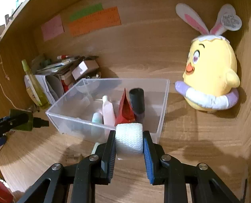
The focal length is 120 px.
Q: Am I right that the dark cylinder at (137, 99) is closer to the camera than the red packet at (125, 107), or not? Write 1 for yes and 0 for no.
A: 1
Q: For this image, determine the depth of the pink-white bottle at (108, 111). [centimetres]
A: 30.8 centimetres or so.
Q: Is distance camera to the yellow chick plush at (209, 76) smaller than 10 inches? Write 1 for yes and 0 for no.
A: 1
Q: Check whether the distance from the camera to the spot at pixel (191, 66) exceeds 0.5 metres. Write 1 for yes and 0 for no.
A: 0
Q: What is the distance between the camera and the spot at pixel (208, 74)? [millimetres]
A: The depth is 189 millimetres.
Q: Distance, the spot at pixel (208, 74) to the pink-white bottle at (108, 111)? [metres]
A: Somewhere around 0.244 metres.
